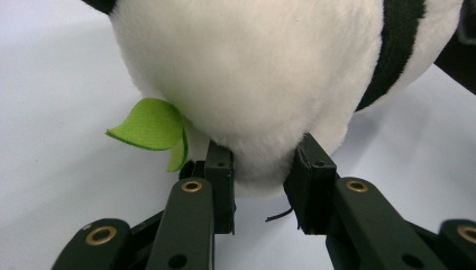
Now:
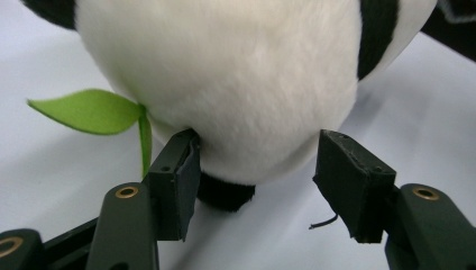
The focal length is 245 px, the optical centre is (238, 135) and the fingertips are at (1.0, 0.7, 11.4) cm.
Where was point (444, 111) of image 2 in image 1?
[437, 134]
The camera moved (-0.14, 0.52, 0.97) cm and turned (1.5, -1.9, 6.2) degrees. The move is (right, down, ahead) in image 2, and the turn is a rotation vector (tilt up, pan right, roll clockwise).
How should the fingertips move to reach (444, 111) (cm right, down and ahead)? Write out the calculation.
Match in image 1: (437, 134)
Lens distortion: small
Without the rotation = (437, 134) rotated by (-1.5, 1.9, -6.2) degrees = (450, 118)
Parallax in y = 118 - 111 = 7 px, too small to triangulate
Depth by eye ~ 26.4 cm
Right of the camera ~ 22.5 cm
Down from the camera ~ -2.6 cm
Offset = (right, down, depth) - fingertips = (22.5, -2.6, 26.4) - (1.0, 0.7, 11.4) = (21.5, -3.3, 15.0) cm
Between the fingers? no
